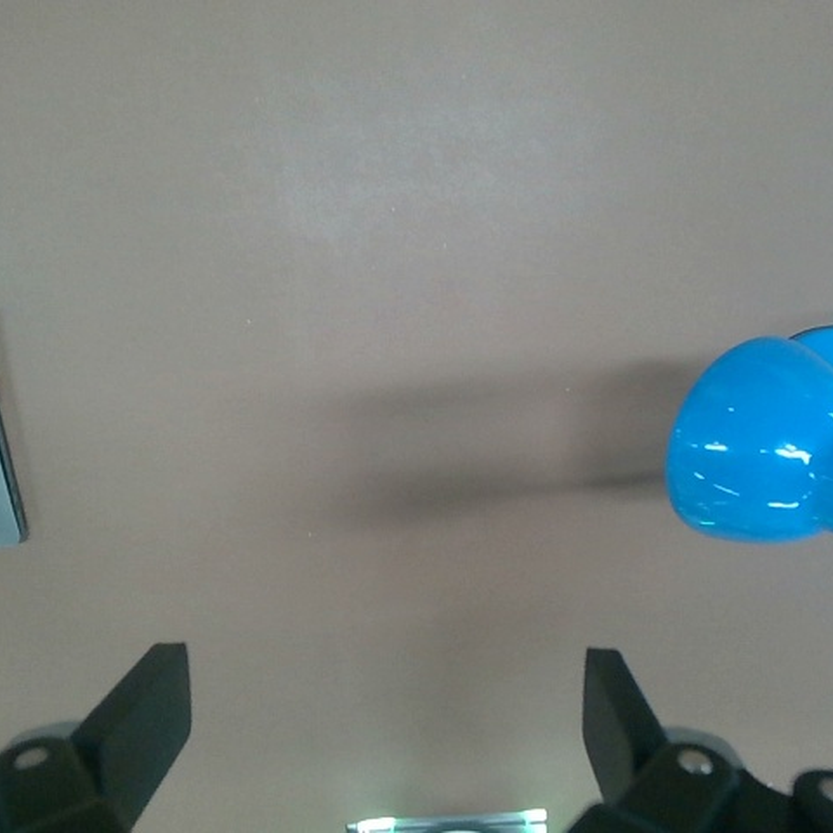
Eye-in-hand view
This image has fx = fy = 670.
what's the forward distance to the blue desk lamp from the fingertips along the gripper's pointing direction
Roughly 15.2 cm.
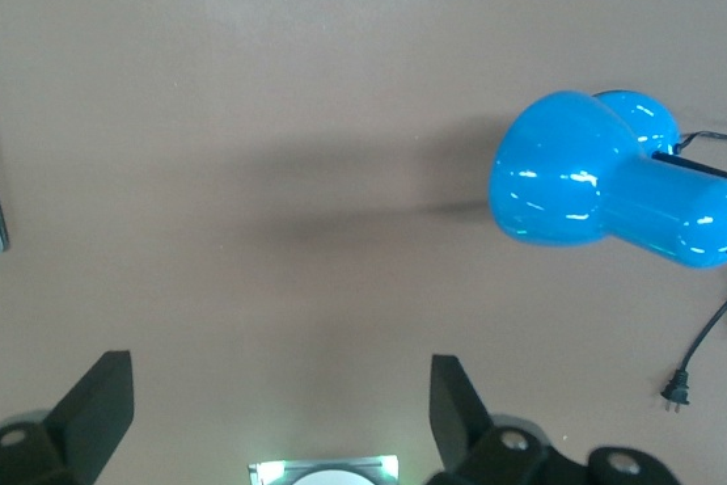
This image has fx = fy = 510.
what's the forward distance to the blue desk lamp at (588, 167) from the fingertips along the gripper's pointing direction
Roughly 15.3 cm.
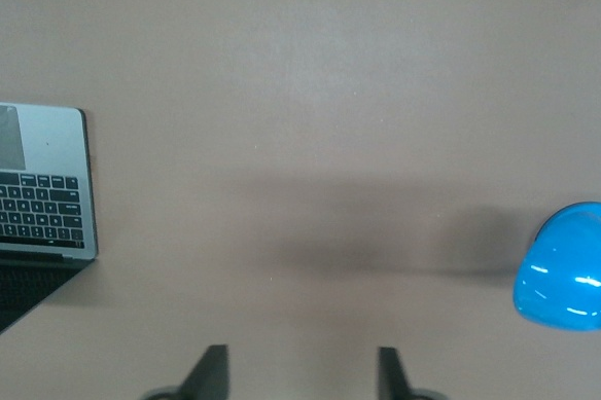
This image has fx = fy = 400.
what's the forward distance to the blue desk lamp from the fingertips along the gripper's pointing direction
Roughly 15.6 cm.
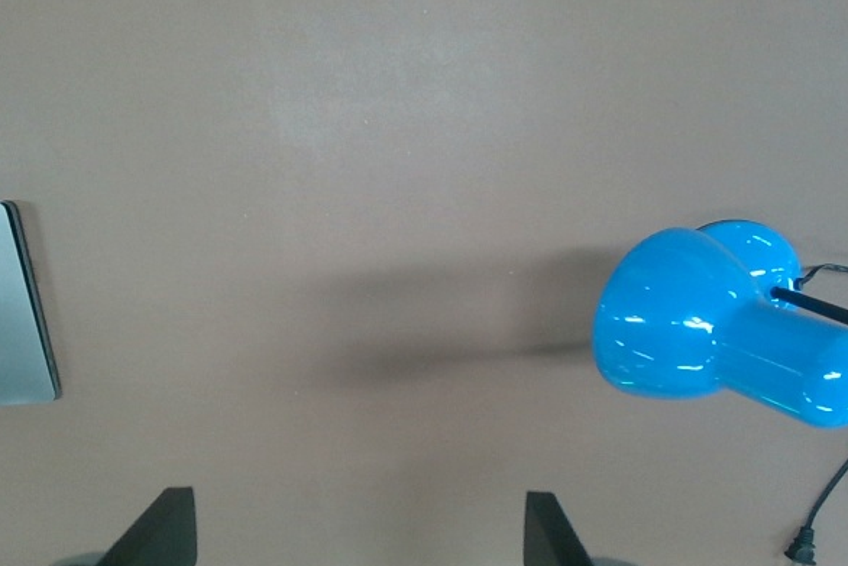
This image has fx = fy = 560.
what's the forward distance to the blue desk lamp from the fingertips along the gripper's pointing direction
Roughly 15.2 cm.
